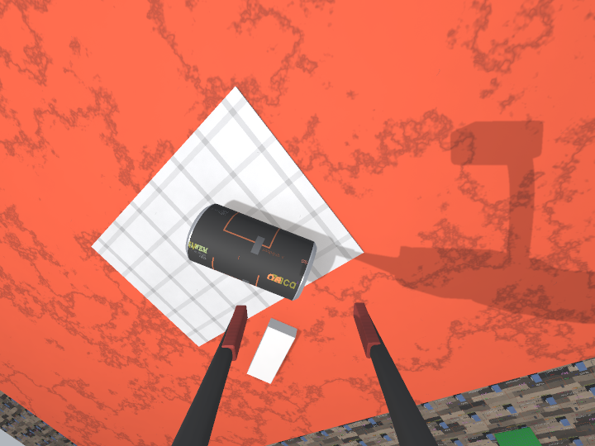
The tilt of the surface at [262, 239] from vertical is 32°.
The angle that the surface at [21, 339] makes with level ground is 0°.
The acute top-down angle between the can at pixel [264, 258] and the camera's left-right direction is 19°.
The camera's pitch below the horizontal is 67°.
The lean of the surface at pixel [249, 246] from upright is 52°.
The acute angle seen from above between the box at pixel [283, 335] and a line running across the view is 69°.
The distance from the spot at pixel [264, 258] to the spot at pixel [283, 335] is 15 centimetres.
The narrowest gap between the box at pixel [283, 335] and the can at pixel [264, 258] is 9 centimetres.
